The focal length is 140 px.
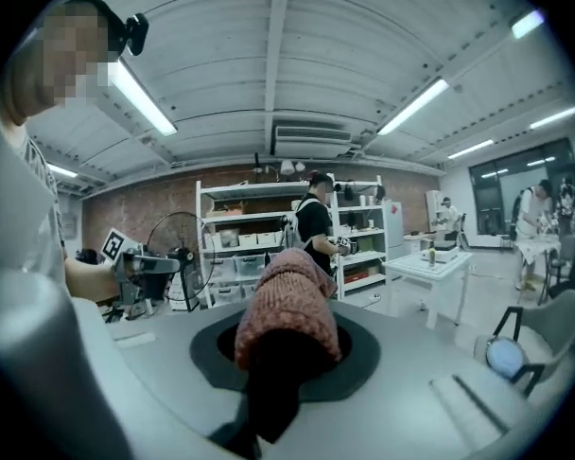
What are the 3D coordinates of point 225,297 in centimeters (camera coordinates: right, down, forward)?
(-92.4, 101.3, 193.7)

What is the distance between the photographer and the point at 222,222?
92.44 inches

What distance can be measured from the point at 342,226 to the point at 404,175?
2924 mm

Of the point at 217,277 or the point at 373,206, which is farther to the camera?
the point at 373,206

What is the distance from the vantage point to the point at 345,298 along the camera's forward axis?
6.934 ft

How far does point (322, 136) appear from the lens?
1997mm

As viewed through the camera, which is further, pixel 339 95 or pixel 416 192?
pixel 416 192

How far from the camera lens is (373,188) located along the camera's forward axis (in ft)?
8.546

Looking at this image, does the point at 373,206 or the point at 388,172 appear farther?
the point at 388,172

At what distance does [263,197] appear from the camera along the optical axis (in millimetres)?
2575

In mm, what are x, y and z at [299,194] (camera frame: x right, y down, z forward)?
(221, -668, 2621)

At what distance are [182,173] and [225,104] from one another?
170.7 centimetres

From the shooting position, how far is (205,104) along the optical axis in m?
1.336

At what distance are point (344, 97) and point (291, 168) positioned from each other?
1.287 metres

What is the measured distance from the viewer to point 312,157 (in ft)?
8.550

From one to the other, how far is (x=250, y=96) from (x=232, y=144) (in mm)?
1167

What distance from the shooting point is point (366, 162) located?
269.4 centimetres
